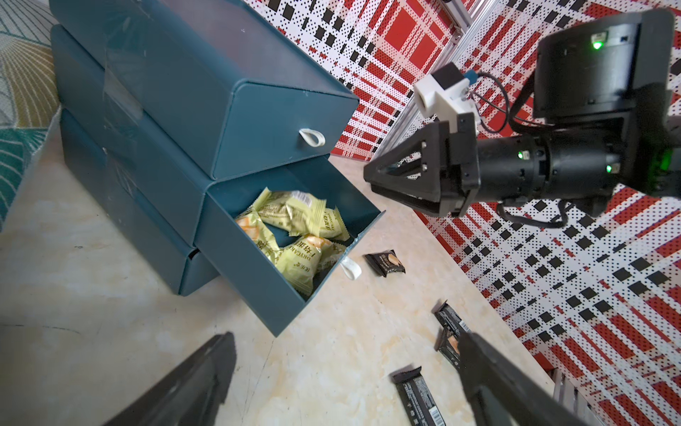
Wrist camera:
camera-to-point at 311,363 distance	27.9 centimetres
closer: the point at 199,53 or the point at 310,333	the point at 199,53
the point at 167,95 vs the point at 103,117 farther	the point at 103,117
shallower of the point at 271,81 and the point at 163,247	the point at 271,81
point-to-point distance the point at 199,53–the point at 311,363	29.4 centimetres
